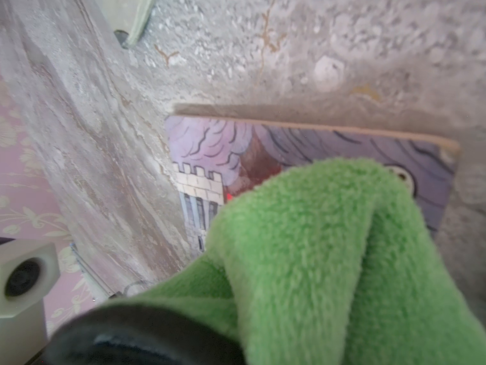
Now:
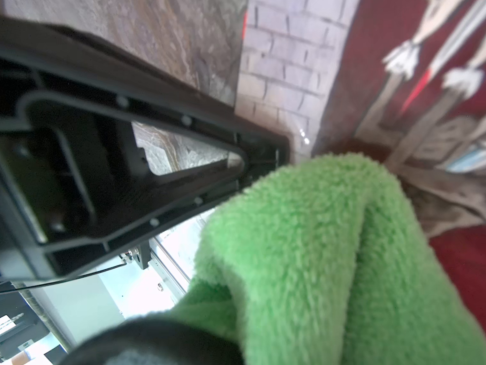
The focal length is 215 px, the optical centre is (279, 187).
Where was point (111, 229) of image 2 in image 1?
out of view
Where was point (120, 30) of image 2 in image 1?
[149, 260]
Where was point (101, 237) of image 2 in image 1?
out of view
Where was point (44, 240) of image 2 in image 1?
out of view
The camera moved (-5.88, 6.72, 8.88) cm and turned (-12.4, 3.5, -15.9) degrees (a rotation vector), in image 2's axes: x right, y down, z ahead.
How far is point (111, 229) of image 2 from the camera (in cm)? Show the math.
Match in image 1: out of view, so can't triangulate
Estimated depth ≈ 7.0 cm
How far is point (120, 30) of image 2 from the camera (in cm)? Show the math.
Match in image 1: (149, 260)
Lens distortion: small, but non-square pixels can throw off triangulation
Estimated depth ≈ 12.4 cm
